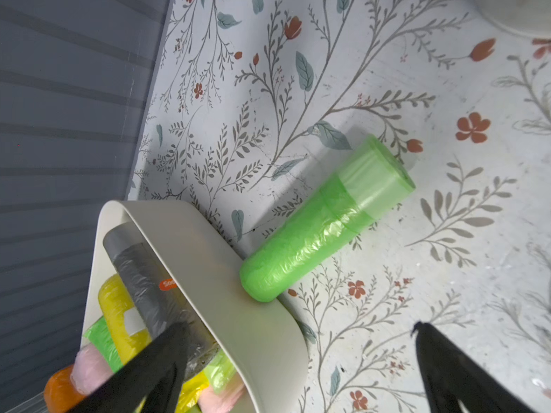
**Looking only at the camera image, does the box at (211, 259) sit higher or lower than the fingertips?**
The box at (211, 259) is higher in the camera image.

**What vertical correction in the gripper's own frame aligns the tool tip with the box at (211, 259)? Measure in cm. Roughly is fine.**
You'd move 5 cm down.

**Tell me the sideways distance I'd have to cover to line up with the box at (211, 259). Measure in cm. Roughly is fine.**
Around 9 cm left.

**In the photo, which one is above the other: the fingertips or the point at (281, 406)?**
The fingertips appear above the point at (281, 406) in the photo.

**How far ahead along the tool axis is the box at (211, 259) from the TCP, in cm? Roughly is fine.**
Roughly 11 cm ahead of the tips.

